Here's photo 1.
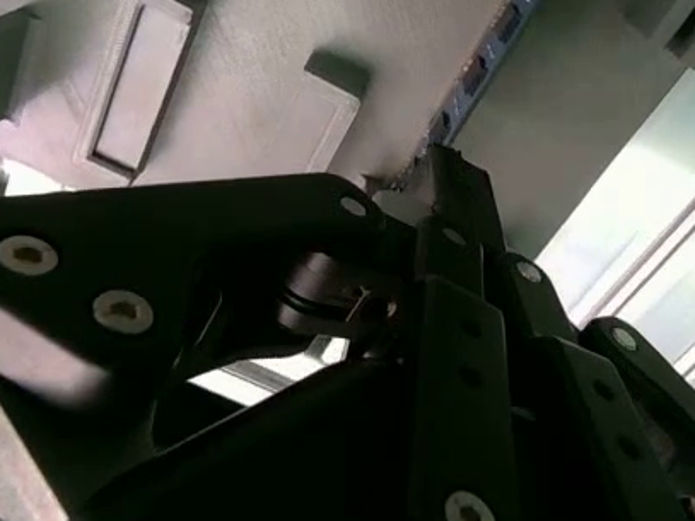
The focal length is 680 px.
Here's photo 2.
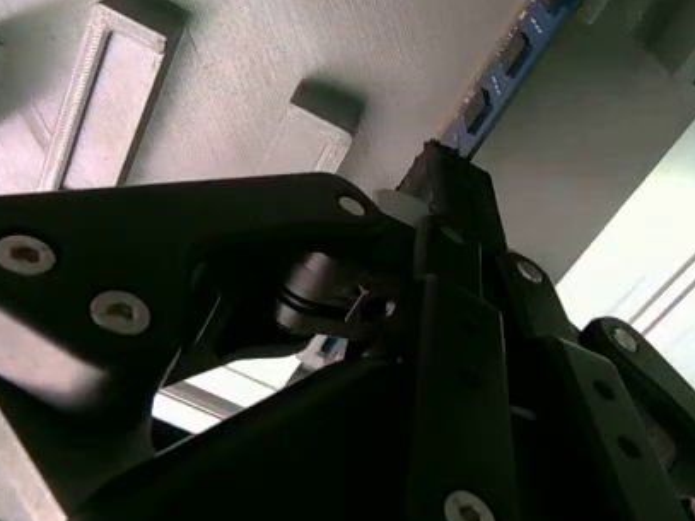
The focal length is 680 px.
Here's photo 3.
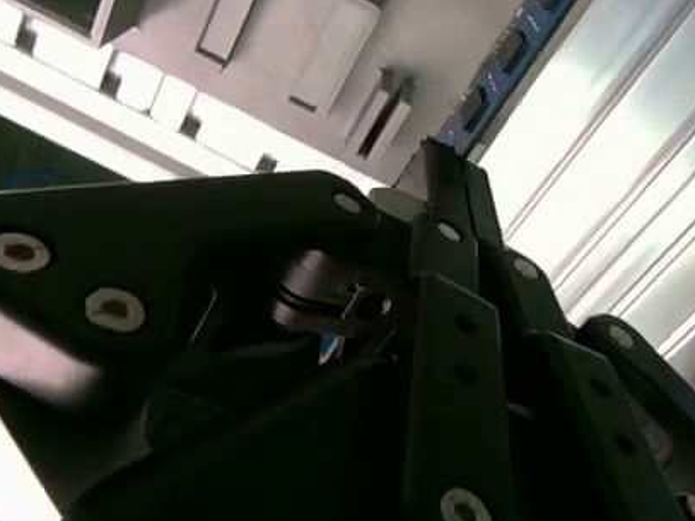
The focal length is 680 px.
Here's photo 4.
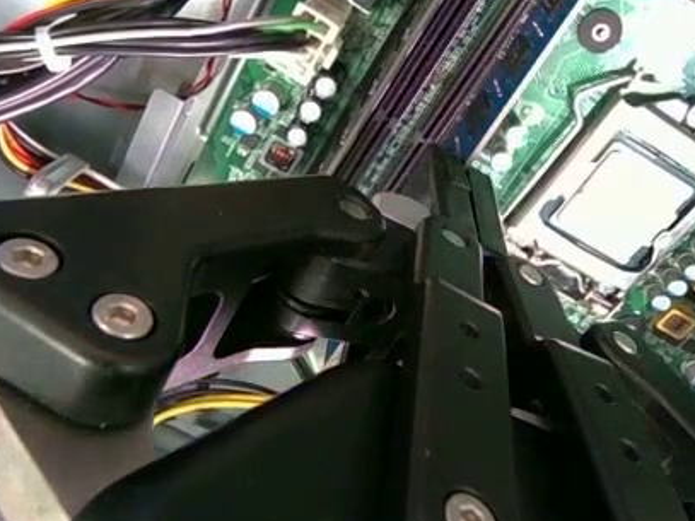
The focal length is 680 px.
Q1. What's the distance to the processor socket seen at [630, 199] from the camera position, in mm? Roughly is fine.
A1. Estimated at 198 millimeters.

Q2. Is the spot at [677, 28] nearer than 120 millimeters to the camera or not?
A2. no

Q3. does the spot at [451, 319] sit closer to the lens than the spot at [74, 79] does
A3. yes

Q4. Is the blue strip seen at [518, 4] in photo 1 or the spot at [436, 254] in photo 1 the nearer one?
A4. Going with the spot at [436, 254] in photo 1.

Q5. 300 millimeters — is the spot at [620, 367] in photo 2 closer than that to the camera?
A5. yes

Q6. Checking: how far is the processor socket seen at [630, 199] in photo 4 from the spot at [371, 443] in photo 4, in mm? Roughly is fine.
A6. Approximately 150 millimeters.

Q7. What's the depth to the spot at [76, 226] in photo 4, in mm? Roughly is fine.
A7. The spot at [76, 226] in photo 4 sits about 86 millimeters away.

